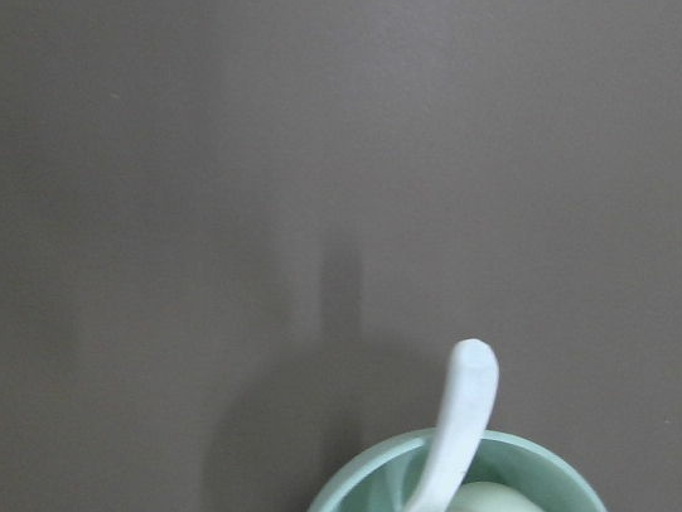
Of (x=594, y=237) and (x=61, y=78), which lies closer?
(x=61, y=78)

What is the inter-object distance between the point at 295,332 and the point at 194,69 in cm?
11.8

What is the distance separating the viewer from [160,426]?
0.238 metres

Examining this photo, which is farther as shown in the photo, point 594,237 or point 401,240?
point 594,237

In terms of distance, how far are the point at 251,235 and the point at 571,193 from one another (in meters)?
0.155

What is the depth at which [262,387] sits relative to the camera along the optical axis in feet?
0.814

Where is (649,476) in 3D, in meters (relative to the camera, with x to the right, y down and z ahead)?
(0.155, 0.111, 0.290)

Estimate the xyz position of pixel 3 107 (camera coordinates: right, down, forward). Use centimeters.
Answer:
(-13.1, -5.7, 22.9)

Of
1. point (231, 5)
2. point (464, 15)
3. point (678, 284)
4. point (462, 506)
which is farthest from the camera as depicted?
point (678, 284)

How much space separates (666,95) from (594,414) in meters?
0.165

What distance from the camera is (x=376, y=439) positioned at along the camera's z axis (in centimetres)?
25.8

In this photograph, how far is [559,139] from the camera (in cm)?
28.4

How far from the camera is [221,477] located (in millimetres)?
242

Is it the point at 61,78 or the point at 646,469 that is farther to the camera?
the point at 646,469

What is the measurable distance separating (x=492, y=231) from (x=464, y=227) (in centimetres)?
1.4

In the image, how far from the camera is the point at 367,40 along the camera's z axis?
0.866 ft

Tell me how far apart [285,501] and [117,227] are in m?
0.134

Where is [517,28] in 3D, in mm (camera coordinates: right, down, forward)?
(84, -108, 281)

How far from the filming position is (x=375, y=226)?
26.2cm

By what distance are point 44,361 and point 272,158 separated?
12.3cm

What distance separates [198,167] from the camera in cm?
24.5

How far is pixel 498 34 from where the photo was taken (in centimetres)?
27.9

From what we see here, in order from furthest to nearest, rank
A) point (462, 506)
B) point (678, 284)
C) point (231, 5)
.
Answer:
point (678, 284) > point (231, 5) > point (462, 506)
